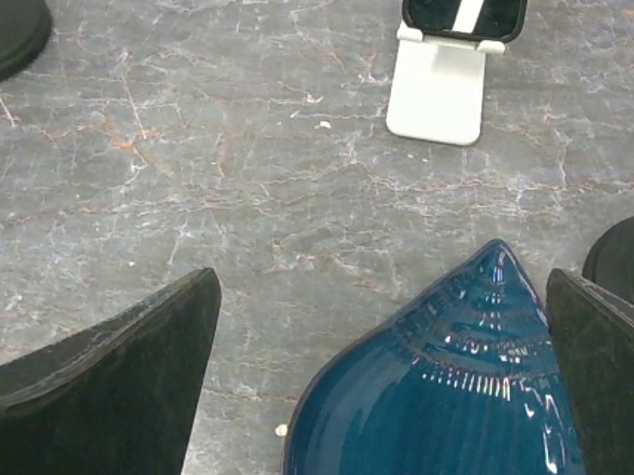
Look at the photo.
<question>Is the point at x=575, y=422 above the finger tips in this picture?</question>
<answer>no</answer>
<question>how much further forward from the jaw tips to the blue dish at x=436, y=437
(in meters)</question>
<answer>0.020</answer>
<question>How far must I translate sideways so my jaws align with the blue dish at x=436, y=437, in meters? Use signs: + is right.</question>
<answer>0.027</answer>
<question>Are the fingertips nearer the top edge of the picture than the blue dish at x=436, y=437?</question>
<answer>yes</answer>
